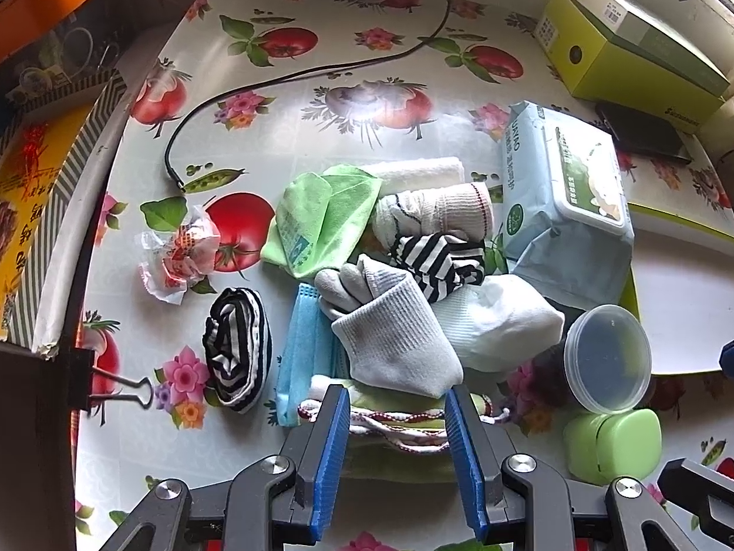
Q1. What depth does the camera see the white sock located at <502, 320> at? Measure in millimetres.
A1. approximately 202 mm

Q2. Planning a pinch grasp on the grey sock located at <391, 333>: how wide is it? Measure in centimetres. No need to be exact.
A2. approximately 5 cm

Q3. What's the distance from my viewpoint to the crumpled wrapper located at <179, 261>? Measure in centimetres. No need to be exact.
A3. approximately 22 cm

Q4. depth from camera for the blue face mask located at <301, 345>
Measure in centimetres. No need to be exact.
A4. approximately 21 cm

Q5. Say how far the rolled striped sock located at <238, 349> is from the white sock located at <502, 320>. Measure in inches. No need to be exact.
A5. approximately 6 in

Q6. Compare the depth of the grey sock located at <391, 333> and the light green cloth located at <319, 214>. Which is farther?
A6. the light green cloth

